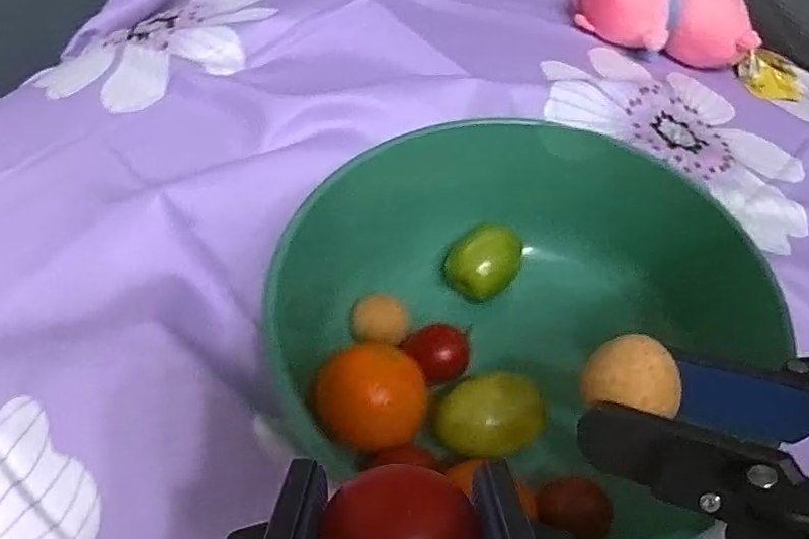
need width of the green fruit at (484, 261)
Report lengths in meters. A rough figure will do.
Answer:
Looks like 0.03 meters.
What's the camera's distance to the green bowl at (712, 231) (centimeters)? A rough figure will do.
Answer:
About 25 centimeters.
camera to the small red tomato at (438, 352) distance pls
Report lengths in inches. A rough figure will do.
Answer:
Close to 11 inches.
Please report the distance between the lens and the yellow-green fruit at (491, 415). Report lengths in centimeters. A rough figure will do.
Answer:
Maybe 24 centimeters.
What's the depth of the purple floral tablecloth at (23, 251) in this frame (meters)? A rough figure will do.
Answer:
Looks like 0.32 meters.
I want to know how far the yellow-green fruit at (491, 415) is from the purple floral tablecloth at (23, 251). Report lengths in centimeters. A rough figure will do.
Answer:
About 28 centimeters apart.
